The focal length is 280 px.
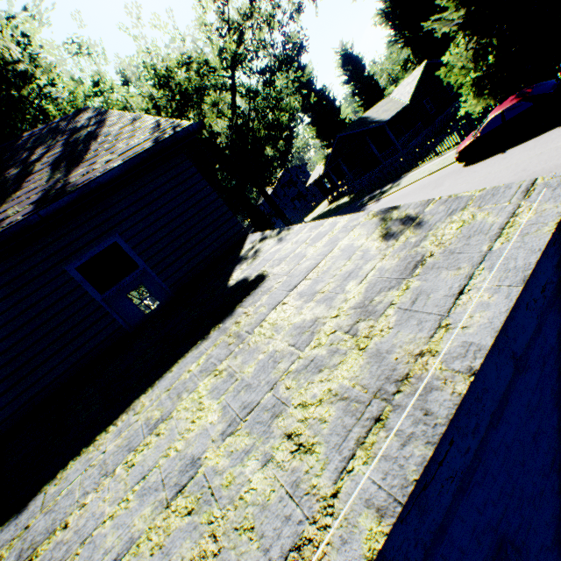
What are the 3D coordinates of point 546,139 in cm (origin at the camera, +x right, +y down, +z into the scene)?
(1048, -554, 1105)

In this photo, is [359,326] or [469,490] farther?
[359,326]

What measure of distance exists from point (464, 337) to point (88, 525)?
8.22ft

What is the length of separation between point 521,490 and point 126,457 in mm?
2552

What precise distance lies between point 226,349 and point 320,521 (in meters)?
1.69

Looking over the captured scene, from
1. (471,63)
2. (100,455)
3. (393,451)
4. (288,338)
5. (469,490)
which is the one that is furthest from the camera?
(471,63)

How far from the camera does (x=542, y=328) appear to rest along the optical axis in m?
1.72

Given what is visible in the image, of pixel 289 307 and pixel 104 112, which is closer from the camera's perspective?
pixel 289 307

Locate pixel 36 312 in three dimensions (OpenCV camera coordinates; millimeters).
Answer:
(-4076, 534, 4684)

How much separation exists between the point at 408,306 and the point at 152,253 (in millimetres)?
5038

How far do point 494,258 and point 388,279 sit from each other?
2.09 feet

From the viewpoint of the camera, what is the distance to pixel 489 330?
1318 millimetres

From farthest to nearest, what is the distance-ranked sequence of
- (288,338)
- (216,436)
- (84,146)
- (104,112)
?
(104,112) → (84,146) → (288,338) → (216,436)

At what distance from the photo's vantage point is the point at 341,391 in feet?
4.97

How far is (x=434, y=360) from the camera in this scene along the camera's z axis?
53.3 inches

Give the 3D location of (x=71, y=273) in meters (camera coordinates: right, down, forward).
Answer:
(-3.67, -0.13, 4.92)

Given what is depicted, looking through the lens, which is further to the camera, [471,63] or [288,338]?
[471,63]

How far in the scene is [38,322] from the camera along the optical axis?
4.68 metres

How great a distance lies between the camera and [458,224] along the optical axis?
2.13 m

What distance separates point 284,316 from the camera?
2494 mm

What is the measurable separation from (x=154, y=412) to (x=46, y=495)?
107cm

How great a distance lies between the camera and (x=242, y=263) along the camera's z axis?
15.4 feet

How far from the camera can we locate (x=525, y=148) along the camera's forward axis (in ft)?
38.4
